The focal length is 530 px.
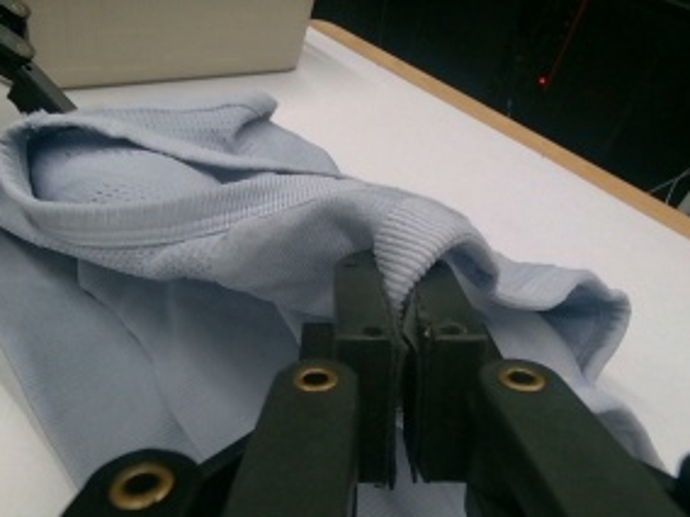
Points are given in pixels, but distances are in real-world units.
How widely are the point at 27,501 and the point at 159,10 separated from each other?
319 millimetres

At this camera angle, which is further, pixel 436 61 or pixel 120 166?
pixel 436 61

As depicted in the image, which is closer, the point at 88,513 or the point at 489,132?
the point at 88,513

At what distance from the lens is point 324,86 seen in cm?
46.9

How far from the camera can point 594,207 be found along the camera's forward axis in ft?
1.300

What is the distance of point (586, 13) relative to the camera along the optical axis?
1.772 meters

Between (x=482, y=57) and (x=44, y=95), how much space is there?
154.6 cm

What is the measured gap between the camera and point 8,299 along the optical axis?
204mm

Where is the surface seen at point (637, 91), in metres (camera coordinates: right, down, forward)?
(0.849, -0.486, 1.525)

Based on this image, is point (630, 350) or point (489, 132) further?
point (489, 132)

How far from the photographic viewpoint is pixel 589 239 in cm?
35.6

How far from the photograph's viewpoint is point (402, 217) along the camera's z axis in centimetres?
11.3

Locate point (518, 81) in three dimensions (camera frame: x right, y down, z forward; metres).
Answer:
(0.623, -0.636, 1.891)

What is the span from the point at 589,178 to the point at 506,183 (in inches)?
5.67

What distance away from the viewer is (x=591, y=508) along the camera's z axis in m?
0.049

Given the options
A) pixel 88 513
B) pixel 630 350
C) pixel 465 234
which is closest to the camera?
pixel 88 513

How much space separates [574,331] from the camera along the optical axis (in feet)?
0.636

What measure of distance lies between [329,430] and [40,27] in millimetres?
357

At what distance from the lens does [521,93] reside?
198.0 cm

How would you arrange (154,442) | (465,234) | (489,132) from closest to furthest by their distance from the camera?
(465,234) → (154,442) → (489,132)

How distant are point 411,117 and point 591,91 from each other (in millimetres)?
1529

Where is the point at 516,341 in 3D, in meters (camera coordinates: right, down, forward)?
(0.059, 0.028, 0.181)

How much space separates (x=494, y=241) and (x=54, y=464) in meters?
0.255
